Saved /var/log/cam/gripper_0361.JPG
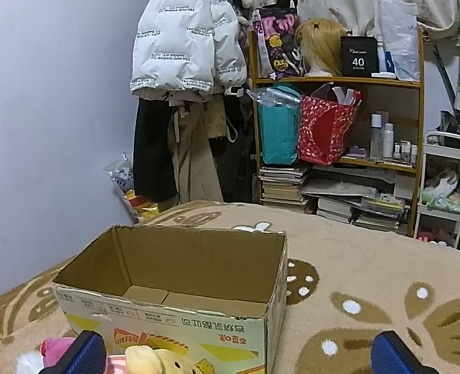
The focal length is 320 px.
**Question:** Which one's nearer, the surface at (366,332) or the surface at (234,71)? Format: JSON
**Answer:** {"estimate": "surface at (366,332)"}

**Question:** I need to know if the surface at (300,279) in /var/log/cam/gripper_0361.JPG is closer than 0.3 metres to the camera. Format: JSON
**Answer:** {"estimate": false}

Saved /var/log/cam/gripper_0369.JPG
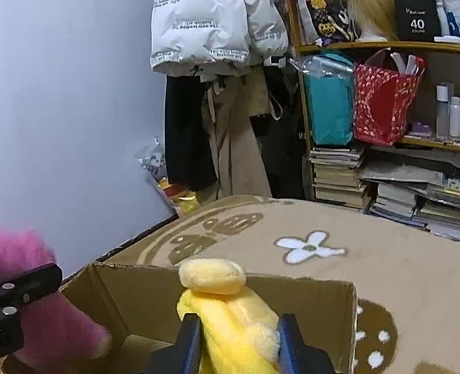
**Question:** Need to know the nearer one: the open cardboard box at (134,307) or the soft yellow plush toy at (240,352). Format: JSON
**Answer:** {"estimate": "soft yellow plush toy"}

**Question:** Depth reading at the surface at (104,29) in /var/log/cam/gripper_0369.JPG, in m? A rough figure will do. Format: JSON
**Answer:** {"estimate_m": 1.12}

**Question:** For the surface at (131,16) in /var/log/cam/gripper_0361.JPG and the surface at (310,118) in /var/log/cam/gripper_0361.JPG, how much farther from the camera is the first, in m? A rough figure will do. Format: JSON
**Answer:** {"estimate_m": 0.26}

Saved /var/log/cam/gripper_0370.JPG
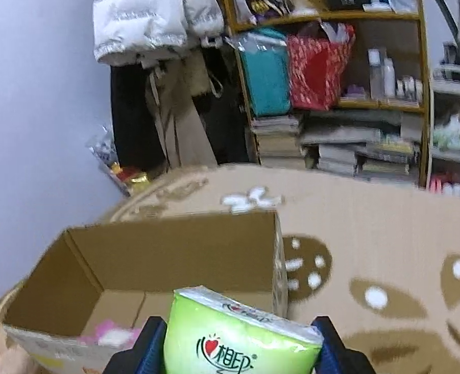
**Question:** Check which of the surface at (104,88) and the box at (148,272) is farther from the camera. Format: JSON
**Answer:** {"estimate": "surface at (104,88)"}

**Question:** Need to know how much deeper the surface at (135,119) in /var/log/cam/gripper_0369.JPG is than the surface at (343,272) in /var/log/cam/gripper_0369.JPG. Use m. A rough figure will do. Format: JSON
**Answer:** {"estimate_m": 0.91}

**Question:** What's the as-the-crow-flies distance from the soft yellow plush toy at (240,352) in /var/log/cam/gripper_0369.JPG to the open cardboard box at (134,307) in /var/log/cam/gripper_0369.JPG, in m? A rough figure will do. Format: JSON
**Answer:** {"estimate_m": 0.22}

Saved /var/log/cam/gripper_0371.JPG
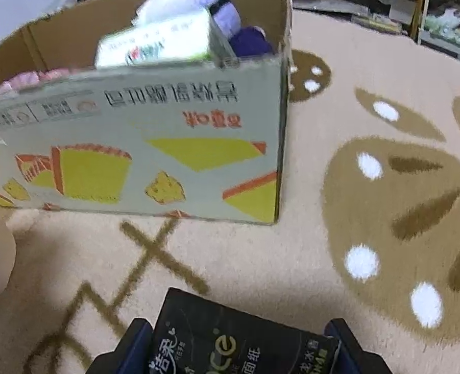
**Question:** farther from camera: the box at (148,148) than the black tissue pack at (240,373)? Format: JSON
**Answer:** {"estimate": true}

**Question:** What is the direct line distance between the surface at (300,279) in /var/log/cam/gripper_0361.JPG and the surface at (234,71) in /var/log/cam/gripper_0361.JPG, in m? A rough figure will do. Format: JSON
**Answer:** {"estimate_m": 0.94}

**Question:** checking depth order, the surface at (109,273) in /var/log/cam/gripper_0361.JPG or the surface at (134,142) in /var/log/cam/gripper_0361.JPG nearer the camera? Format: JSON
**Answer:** {"estimate": "surface at (109,273) in /var/log/cam/gripper_0361.JPG"}

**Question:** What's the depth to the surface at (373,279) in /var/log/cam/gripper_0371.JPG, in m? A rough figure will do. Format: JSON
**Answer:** {"estimate_m": 0.16}

